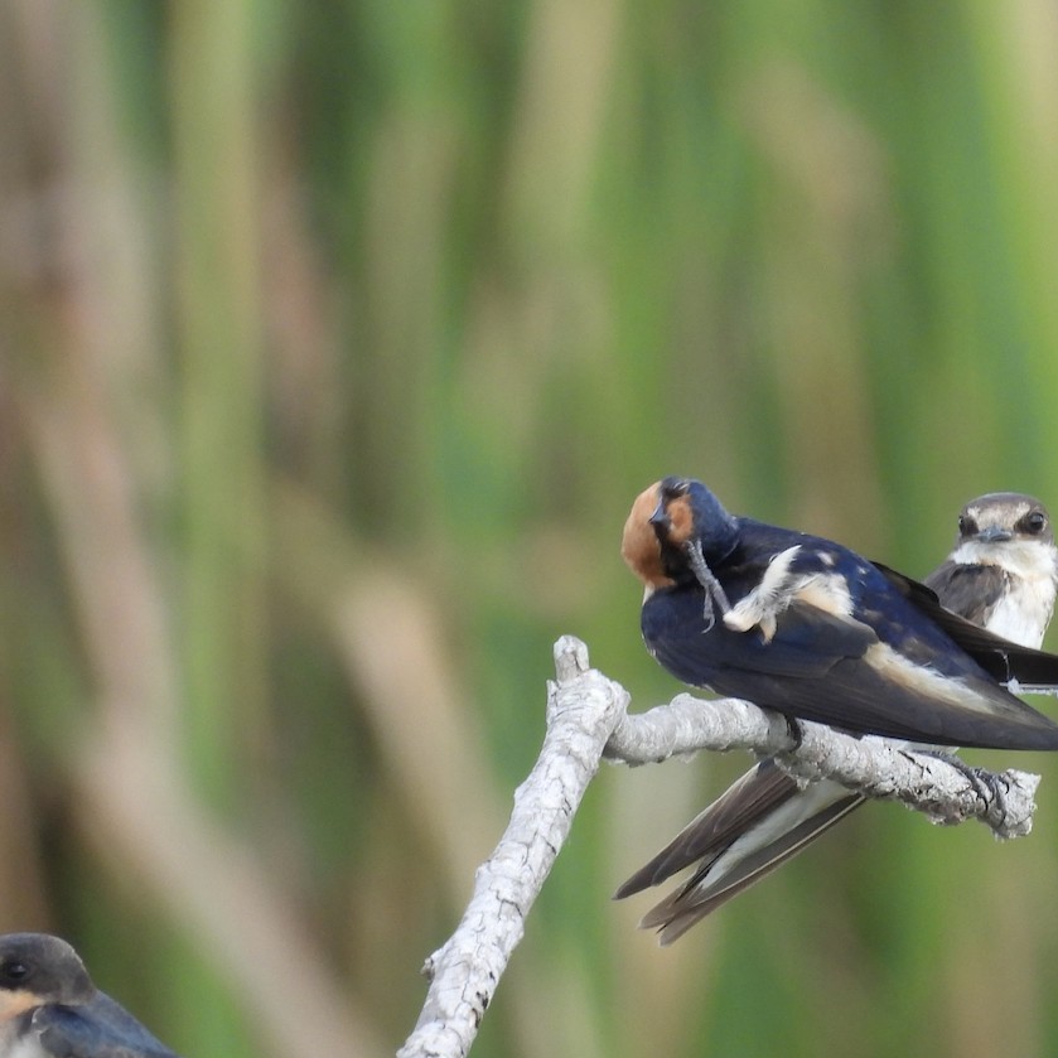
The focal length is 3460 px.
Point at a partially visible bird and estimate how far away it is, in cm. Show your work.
Position in the image: (796, 813)
Opposite edges: (653, 926), (1047, 513)
Apparent size = sqrt((1047 - 653)^2 + (926 - 513)^2) = 571 px
True size ≈ 14.0 cm
Distance from the camera = focal length * true size / apparent size = 3460 * 14.0 / 571 = 84.8 cm
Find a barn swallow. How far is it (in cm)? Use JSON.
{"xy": [839, 636], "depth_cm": 78.1}
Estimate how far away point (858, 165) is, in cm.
117.9
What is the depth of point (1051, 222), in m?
0.968
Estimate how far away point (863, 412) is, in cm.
111.2
